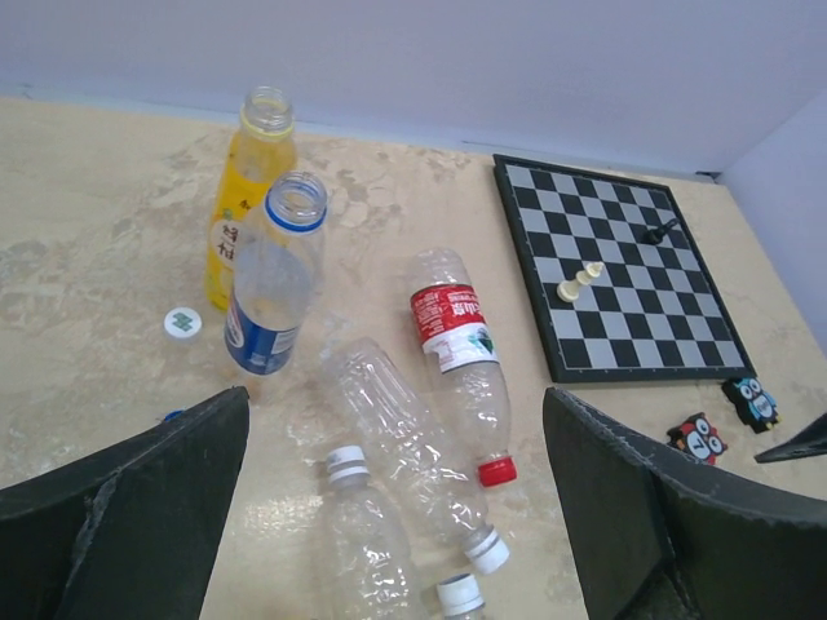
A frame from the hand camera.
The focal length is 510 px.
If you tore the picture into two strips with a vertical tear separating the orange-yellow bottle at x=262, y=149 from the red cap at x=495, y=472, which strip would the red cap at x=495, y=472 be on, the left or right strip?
Right

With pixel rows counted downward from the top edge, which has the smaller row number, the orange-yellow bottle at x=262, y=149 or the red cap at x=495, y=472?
The orange-yellow bottle

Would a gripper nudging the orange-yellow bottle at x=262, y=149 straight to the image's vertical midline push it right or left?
Right

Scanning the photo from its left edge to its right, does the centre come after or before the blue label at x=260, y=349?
After

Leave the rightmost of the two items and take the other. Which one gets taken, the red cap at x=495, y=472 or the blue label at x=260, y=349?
The blue label

